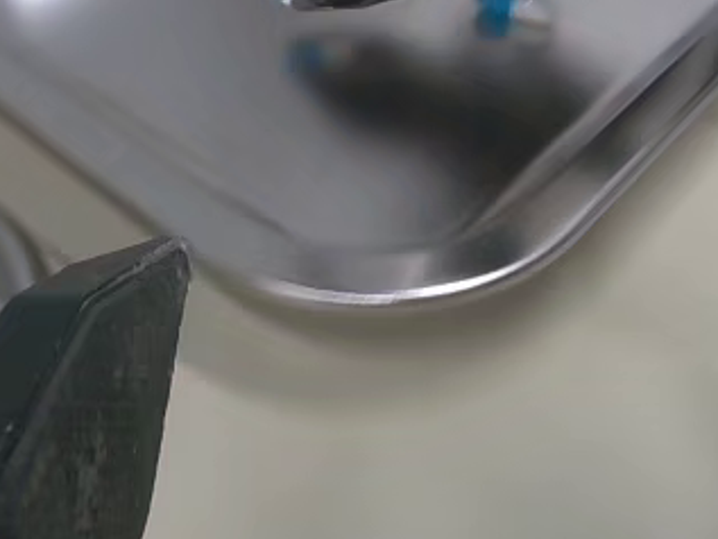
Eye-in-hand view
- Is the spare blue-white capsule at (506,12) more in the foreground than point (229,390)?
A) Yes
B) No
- B
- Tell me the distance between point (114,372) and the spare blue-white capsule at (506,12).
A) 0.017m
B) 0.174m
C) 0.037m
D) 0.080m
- B
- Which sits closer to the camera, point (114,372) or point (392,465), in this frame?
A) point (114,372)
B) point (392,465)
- A
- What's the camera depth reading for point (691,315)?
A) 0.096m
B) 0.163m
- B
